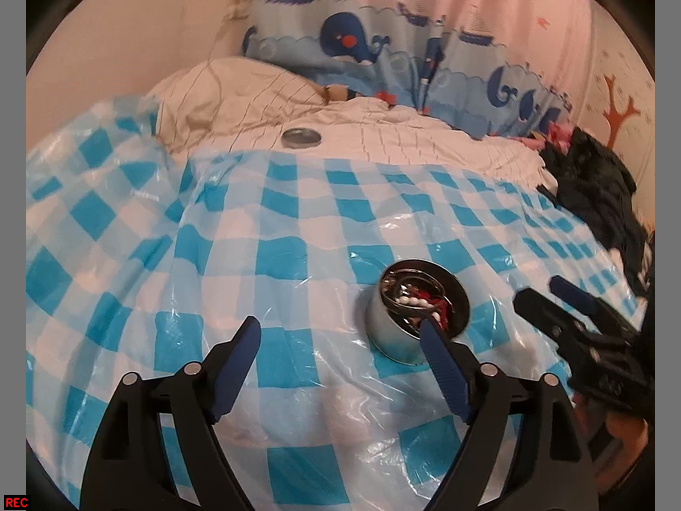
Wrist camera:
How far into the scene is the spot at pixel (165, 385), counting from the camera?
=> approximately 6.0 cm
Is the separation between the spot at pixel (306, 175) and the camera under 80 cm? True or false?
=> true
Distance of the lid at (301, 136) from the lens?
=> approximately 56.6 cm
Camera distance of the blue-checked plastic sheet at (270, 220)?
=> approximately 29.3 cm
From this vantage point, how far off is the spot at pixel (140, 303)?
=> approximately 18.9 cm
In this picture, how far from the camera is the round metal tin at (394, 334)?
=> approximately 19.2 cm
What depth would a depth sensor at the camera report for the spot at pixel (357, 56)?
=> approximately 70.2 cm
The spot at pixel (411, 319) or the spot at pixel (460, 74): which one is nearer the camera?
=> the spot at pixel (411, 319)
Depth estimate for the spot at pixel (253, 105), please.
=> approximately 61.4 cm
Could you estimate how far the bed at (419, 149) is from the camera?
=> approximately 62.3 cm
